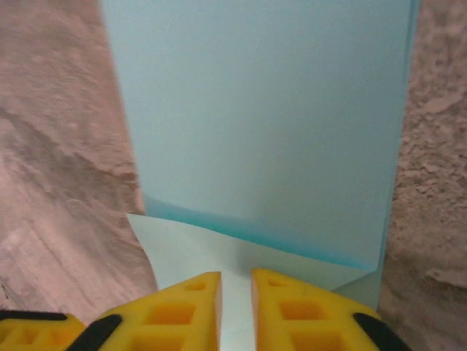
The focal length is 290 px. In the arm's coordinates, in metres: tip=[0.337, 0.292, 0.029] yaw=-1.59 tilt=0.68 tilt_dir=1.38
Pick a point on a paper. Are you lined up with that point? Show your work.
Paper: pixel (263, 131)
Going straight down, the gripper lands at: (255, 267)
Error right in the image ≈ 0.003 m
Error up in the image ≈ 0.048 m
Image right, in the arm's axes = (cos(yaw), sin(yaw)) = (cos(-1.59), sin(-1.59)) = (-0.019, -1.000)
Image up, in the arm's axes = (-sin(yaw), cos(yaw)) = (1.000, -0.019)
Move = error right * image right + error up * image up = 0.003 * (-0.019, -1.000) + 0.048 * (1.000, -0.019) = (0.048, -0.004) m
Goal = tip + move = (0.337, 0.292) + (0.048, -0.004) = (0.385, 0.288) m
Length of the move = sqrt(0.048^2 + (-0.004)^2) = 0.048 m
Lined up (within 0.02 m)? 0.048 >= 0.02, so no
